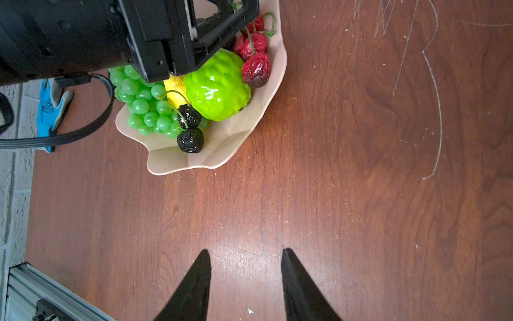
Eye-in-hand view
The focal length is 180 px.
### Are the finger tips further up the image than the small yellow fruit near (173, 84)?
no

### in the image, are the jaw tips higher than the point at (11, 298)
yes

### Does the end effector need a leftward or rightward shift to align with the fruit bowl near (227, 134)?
left

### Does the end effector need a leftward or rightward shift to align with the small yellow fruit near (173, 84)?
left

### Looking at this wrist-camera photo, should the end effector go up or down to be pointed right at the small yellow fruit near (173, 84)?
up

